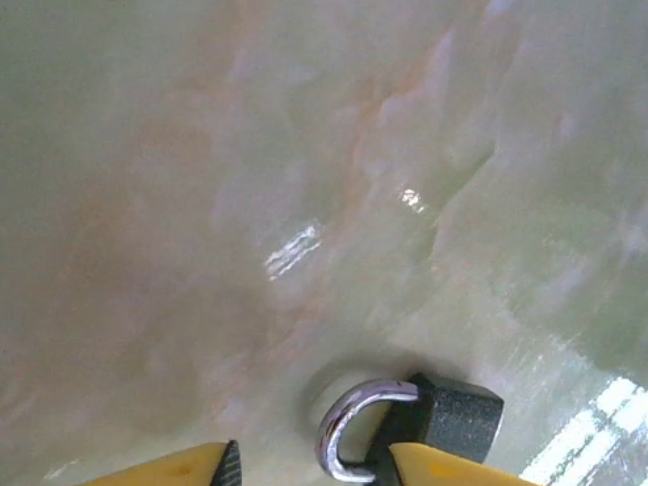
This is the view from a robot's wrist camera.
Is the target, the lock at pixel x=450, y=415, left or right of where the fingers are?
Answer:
right
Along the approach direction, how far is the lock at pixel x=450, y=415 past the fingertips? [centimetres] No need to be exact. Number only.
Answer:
2
